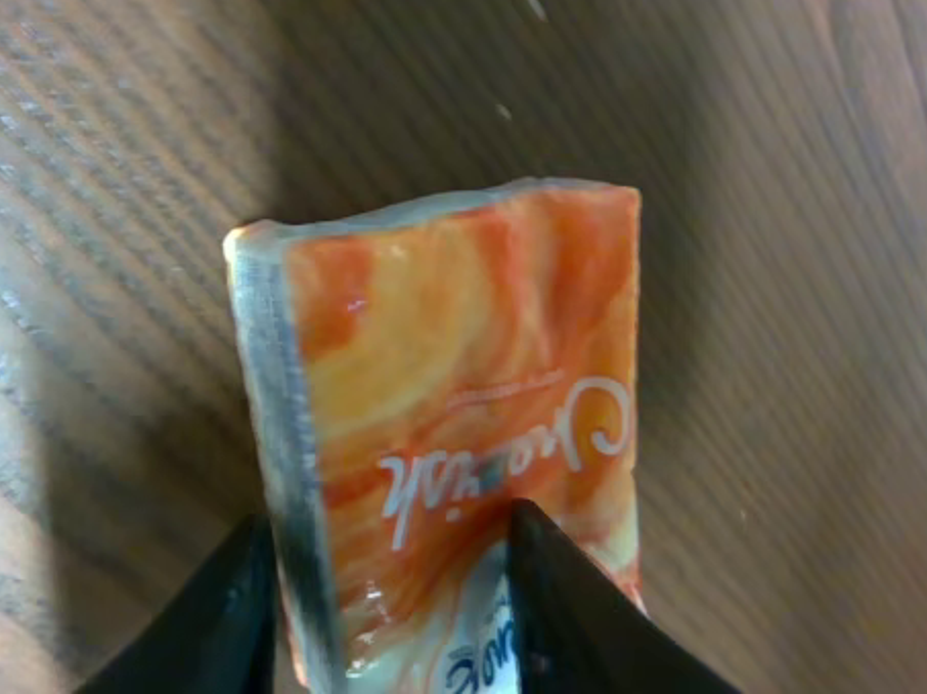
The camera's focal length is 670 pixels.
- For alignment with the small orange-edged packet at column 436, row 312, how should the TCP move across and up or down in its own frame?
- Right by 0.8cm / up by 3.9cm.
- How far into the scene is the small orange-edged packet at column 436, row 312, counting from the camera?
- About 8.0cm.
